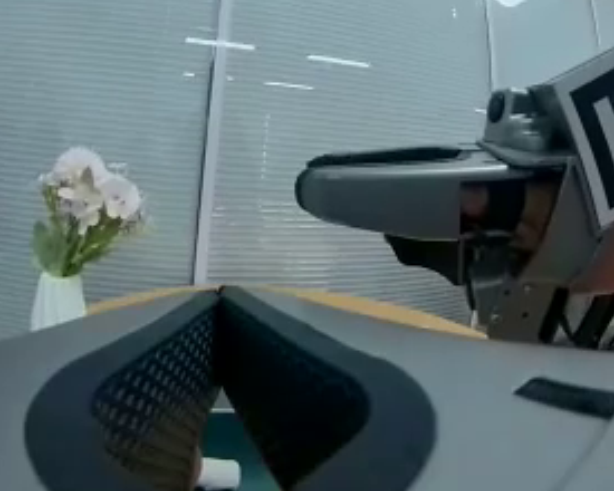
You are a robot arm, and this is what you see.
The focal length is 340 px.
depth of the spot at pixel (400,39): 103.4 centimeters.
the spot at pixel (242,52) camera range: 84.9 centimeters.
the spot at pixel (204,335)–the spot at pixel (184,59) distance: 92.6 centimeters.
